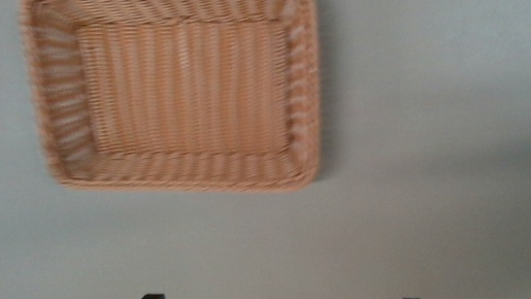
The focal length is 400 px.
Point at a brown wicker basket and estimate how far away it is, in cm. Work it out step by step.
Position in the image: (172, 86)
Edge pixels: (32, 85), (318, 85)
Span in the image = 318 - 32 = 286 px
Real span ≈ 34.5 cm
Depth = focal length × real span / span in the image = 400 × 34.5 / 286 = 48.3 cm
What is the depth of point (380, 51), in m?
0.51
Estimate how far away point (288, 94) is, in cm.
52.6
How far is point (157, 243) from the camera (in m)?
0.59
